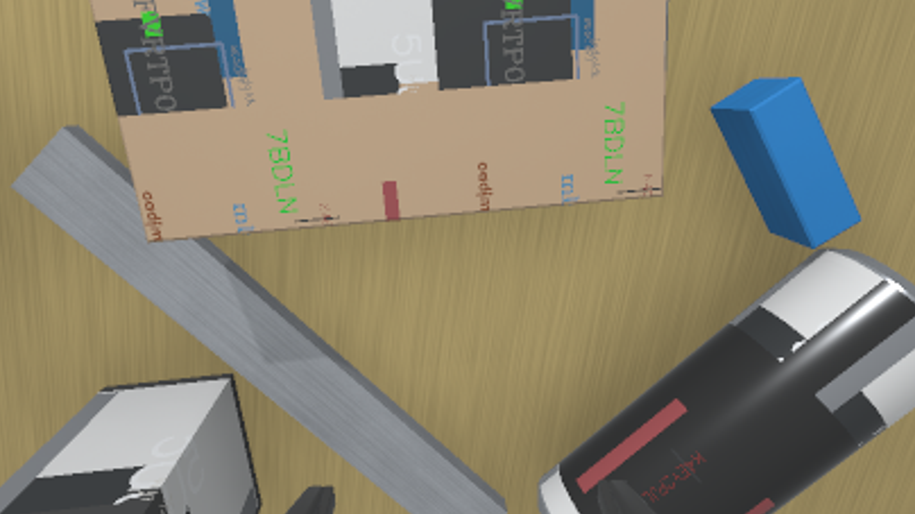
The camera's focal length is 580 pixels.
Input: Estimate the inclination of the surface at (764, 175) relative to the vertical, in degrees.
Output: 0
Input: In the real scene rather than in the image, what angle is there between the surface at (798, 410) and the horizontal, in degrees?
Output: 26
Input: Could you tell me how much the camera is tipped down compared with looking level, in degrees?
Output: 74
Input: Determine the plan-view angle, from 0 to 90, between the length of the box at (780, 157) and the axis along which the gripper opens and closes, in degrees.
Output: 59
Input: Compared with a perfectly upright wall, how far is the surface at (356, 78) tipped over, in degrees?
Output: 90
